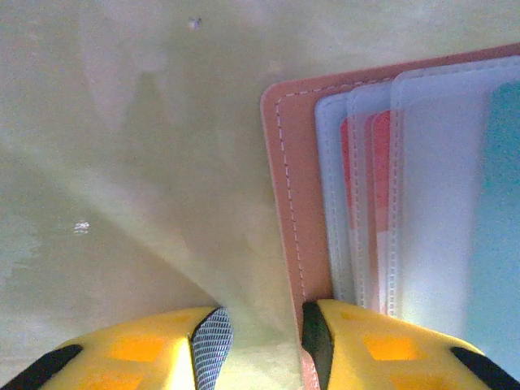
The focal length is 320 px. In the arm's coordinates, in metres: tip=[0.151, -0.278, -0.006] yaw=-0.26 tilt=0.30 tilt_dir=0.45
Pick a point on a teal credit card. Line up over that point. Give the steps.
Teal credit card: pixel (493, 314)
Going straight down, the gripper lands at: (263, 294)
Offset right in the picture ≈ 0.068 m
Offset up in the picture ≈ -0.007 m
Picture right, in the arm's axes = (cos(yaw), sin(yaw)) = (cos(-0.26), sin(-0.26)) = (0.966, -0.257)
Picture up, in the arm's axes = (-sin(yaw), cos(yaw)) = (0.257, 0.966)
Move = offset right · picture right + offset up · picture up = 0.068 · (0.966, -0.257) + (-0.007) · (0.257, 0.966) = (0.064, -0.024) m
Target = tip + move = (0.151, -0.278) + (0.064, -0.024) = (0.215, -0.302) m
Distance to move = √(0.064² + (-0.024)²) = 0.068 m
Lined up before moving (within 0.02 m)? 0.068 ≥ 0.02, so no
